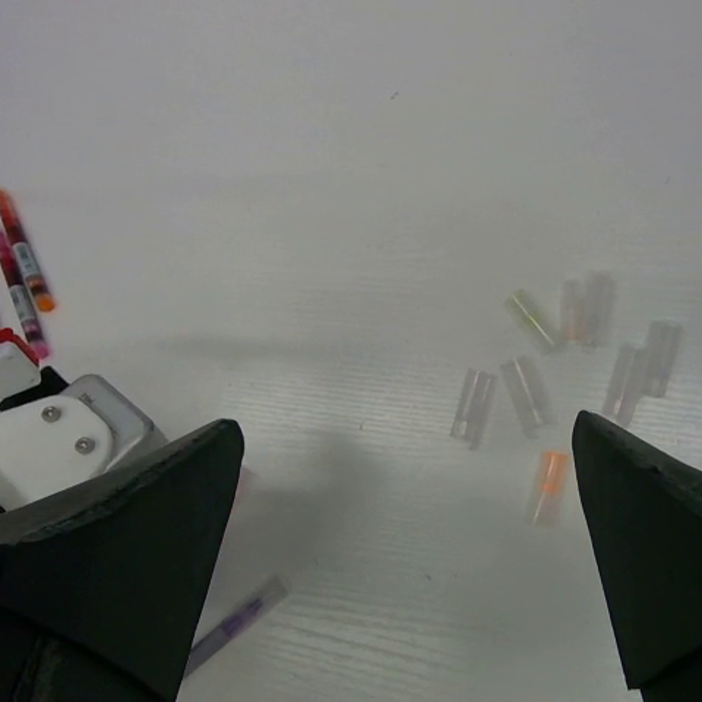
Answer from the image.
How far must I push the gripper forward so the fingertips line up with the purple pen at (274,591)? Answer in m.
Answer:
0.026
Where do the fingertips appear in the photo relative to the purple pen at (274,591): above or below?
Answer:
above
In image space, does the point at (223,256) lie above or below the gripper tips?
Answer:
above
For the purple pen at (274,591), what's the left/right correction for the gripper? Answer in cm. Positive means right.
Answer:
-8.1
